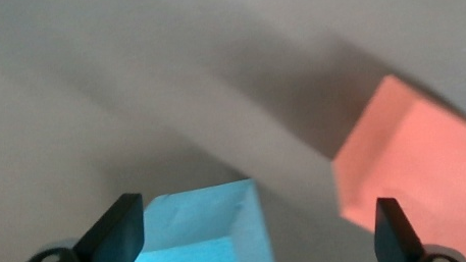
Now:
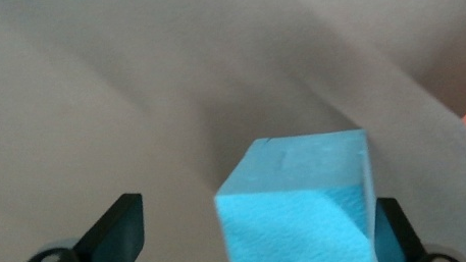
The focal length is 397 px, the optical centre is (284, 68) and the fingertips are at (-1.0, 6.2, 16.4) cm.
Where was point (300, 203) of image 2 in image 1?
[179, 259]
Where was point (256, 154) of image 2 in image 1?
[153, 212]
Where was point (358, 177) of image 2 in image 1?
[231, 230]
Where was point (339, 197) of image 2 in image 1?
[214, 250]
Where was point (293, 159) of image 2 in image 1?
[182, 215]
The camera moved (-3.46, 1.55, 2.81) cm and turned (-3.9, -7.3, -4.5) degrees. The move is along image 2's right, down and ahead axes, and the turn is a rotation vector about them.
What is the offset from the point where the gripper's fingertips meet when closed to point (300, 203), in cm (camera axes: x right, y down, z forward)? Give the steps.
Same point in image 1: (179, 259)
Lens distortion: small
Without the rotation = (179, 259) rotated by (3.9, 7.3, 4.5) degrees = (221, 216)
Shift in x = 221 - 300 = -79 px
Pixels from centre = 221 - 284 = -63 px
Depth = (focal length × move right - pixels from centre × move ahead) / shift = (397 × (-3.46) - (-63) × 2.81) / (-79) = (-1373.62 - (-177.03)) / (-79) = -1196.59 / (-79) = 15.1 cm
Right of the camera = (x - centre x) × depth / focal length = (300 - 284) × 15.1 / 397 = 0.6 cm
Down from the camera = (y - centre y) × depth / focal length = (203 - 68) × 15.1 / 397 = 5.1 cm
From the fingertips = (right, down, depth) - fingertips = (0.6, 5.1, 15.1) - (-1.0, 6.2, 16.4) = (1.6, -1.1, -1.3) cm
Between the fingers? maybe
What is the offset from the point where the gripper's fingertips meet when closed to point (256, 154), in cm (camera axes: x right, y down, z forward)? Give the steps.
Same point in image 1: (153, 212)
Lens distortion: small
Without the rotation = (153, 212) rotated by (3.9, 7.3, 4.5) degrees = (200, 170)
Shift in x = 200 - 256 = -56 px
Pixels from centre = 200 - 284 = -84 px
Depth = (focal length × move right - pixels from centre × move ahead) / shift = (397 × (-3.46) - (-84) × 2.81) / (-56) = (-1373.62 - (-236.04)) / (-56) = -1137.58 / (-56) = 20.3 cm
Right of the camera = (x - centre x) × depth / focal length = (256 - 284) × 20.3 / 397 = -1.4 cm
Down from the camera = (y - centre y) × depth / focal length = (154 - 68) × 20.3 / 397 = 4.4 cm
From the fingertips = (right, down, depth) - fingertips = (-1.4, 4.4, 20.3) - (-1.0, 6.2, 16.4) = (-0.4, -1.8, 3.9) cm
Between the fingers? no
